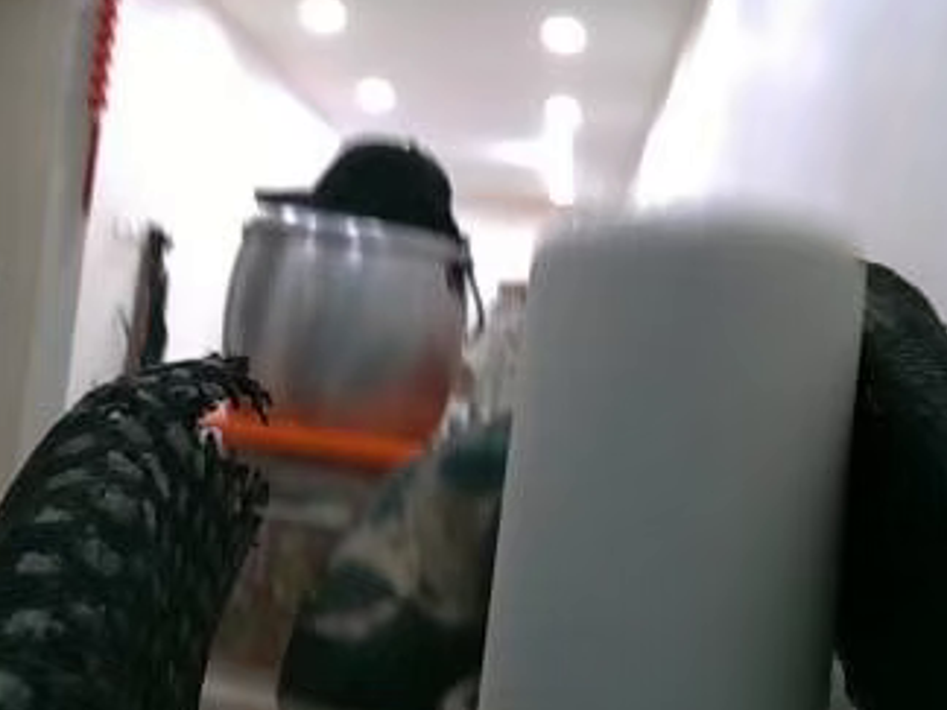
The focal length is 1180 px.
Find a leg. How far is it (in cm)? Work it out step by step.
Pixel: (659, 626)
Edge pixels: (489, 615), (833, 644)
Size in pixels = √((833 − 489)² + (644 − 615)²) = 345 px
Physical size ≈ 2.5 cm
Depth = focal length × physical size ÷ size in pixels = 1180 × 2.5 ÷ 345 = 8.6 cm
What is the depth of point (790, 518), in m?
0.08
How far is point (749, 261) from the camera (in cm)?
7.8
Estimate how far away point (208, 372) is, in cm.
9.8
